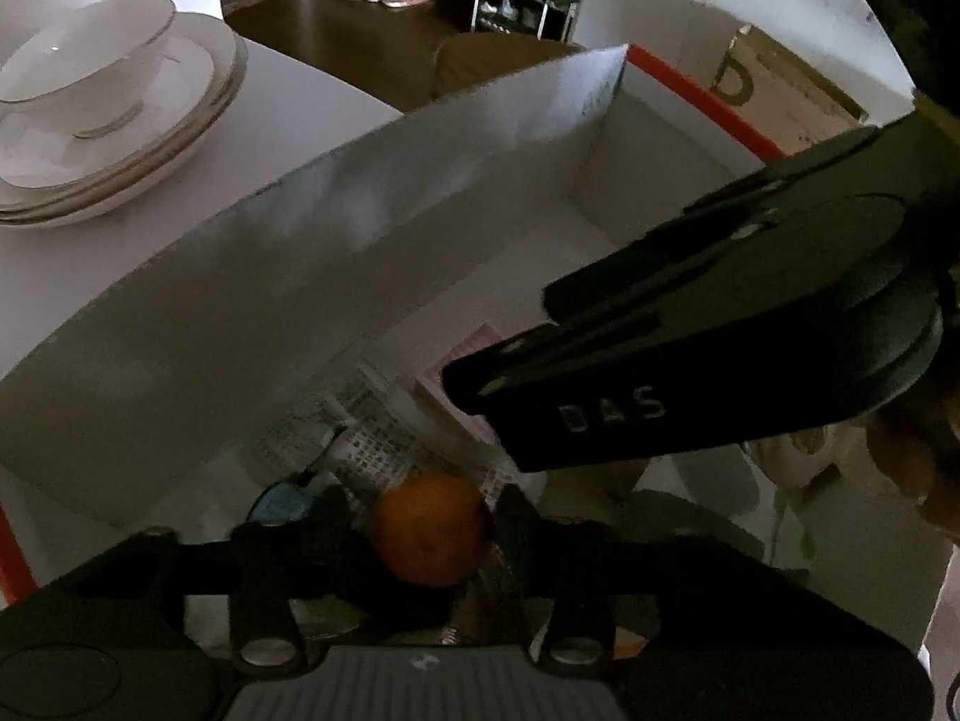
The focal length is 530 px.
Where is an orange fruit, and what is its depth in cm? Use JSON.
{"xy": [430, 522], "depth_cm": 14.7}
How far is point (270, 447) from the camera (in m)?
0.199
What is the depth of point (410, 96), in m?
1.516
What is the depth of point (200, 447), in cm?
18.3
